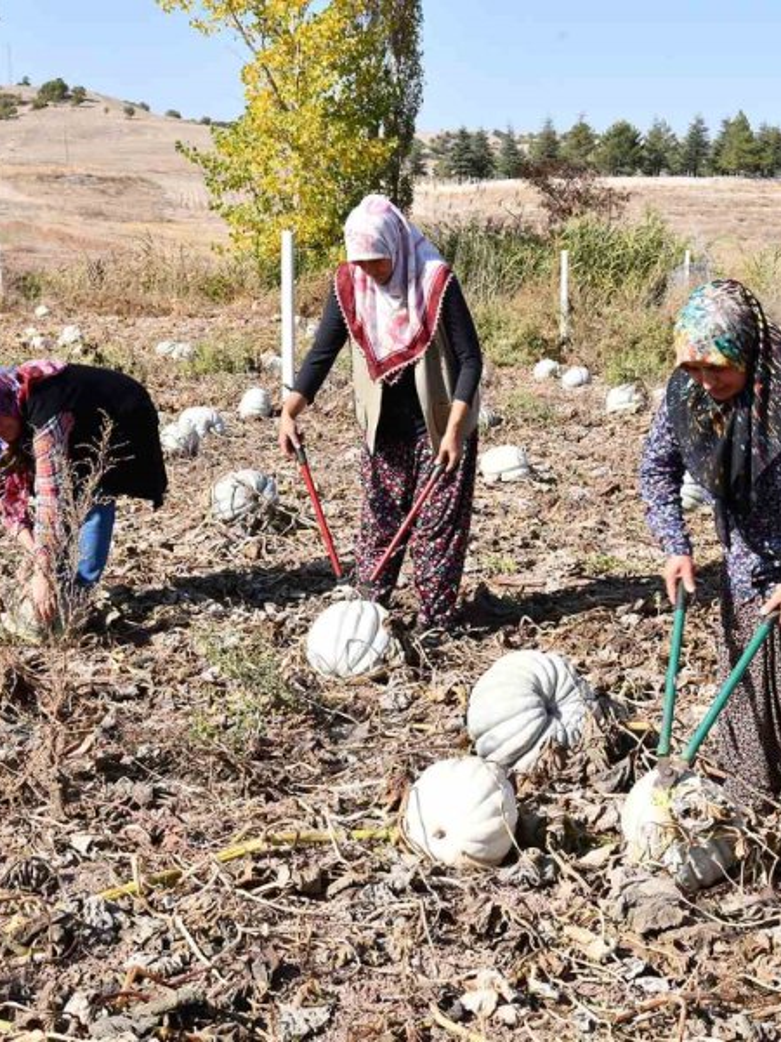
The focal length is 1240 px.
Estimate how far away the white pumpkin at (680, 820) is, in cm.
313.7
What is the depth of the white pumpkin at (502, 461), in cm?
745.3
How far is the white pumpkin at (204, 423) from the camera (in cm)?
837.5
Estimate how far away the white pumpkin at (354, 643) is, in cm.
451.6
